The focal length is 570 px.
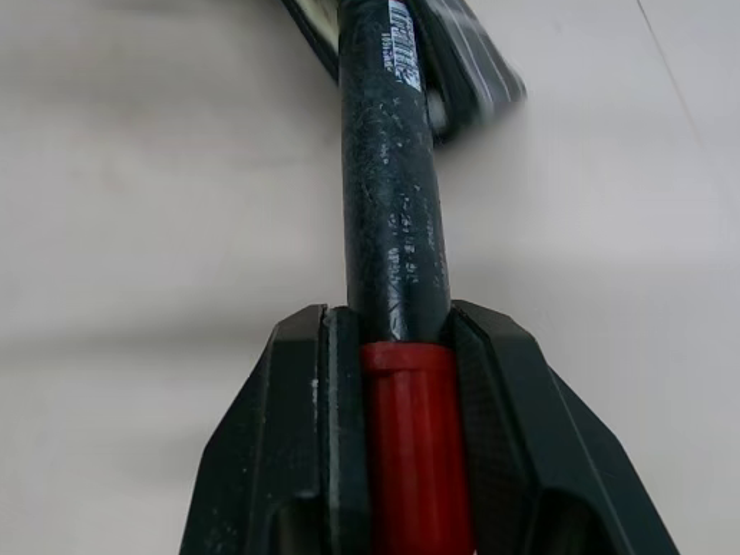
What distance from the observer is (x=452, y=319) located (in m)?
0.089

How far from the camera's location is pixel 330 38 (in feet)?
0.471

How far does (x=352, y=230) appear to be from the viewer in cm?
9.9

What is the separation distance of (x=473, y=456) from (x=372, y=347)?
2.0 cm

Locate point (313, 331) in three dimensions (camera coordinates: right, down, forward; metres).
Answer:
(-0.008, 0.008, 0.079)

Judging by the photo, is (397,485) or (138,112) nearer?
(397,485)

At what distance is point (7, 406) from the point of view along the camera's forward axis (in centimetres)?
14.1

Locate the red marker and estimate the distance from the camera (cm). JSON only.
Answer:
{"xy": [395, 228], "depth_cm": 9.4}

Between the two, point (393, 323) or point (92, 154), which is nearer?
point (393, 323)

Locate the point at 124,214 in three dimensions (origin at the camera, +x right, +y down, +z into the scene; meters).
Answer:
(-0.075, -0.019, 0.167)

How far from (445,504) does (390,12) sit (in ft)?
0.312

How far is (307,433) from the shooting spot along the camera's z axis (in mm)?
63

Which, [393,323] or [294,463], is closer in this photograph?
[294,463]

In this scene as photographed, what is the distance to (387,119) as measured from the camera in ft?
0.342

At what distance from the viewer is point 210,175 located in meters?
0.178

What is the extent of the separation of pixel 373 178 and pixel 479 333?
0.035m

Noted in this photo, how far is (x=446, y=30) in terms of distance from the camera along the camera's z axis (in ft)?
0.444

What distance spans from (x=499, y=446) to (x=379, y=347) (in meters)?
0.022
